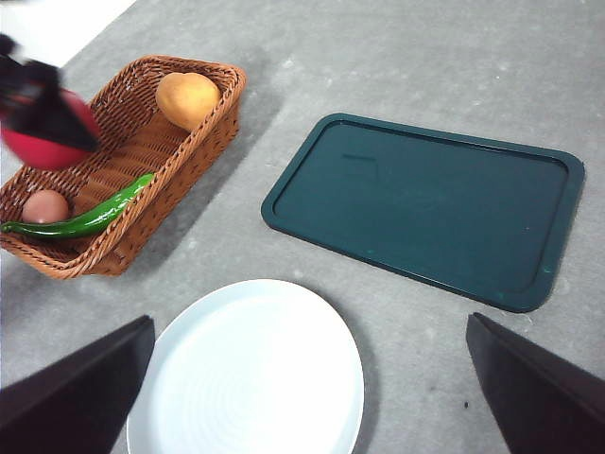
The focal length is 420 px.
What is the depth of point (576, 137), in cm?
39.5
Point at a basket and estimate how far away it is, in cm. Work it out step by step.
Pixel: (203, 128)
Edges: (32, 266), (201, 61)
Size in the image = sqrt((201 - 32)^2 + (266 - 61)^2) = 266 px
Actual size: about 29.7 cm
Distance = focal length * actual size / size in the image = 420 * 29.7 / 266 = 46.9 cm
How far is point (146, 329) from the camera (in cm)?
11.9
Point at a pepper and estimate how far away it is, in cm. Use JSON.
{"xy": [86, 220], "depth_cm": 44.0}
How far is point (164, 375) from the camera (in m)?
0.351
